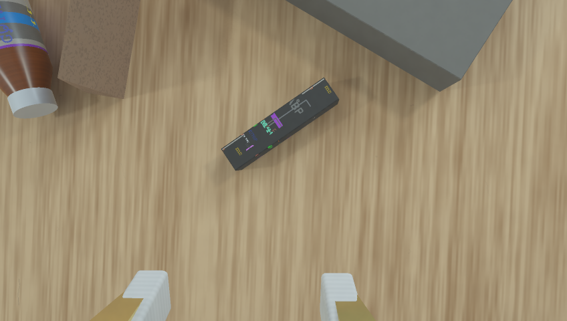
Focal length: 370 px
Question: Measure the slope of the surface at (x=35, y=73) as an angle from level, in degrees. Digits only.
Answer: 65

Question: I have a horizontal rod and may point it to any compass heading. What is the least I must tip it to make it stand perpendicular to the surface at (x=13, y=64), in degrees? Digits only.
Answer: 58

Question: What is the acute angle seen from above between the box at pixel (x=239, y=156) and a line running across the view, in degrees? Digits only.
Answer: 34

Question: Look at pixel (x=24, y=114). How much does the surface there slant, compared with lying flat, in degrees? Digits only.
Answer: 90

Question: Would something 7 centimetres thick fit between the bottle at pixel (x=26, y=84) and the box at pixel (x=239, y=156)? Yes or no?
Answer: yes

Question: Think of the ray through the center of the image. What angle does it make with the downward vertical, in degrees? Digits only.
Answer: 5

